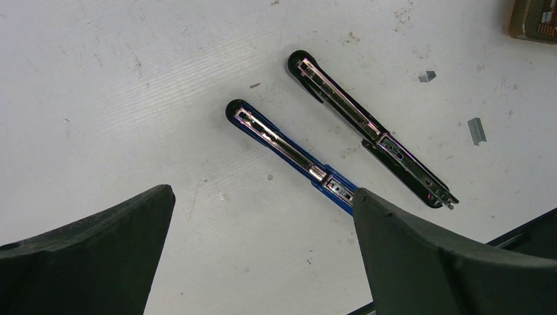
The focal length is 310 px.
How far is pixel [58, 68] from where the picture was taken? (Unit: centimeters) 30 cm.
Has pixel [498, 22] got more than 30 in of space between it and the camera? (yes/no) No.
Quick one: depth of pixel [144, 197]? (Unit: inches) 5 in.
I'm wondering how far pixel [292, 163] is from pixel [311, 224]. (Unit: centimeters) 10 cm.
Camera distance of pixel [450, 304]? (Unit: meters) 0.07 m.
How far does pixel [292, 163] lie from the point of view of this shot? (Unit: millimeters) 351 mm.
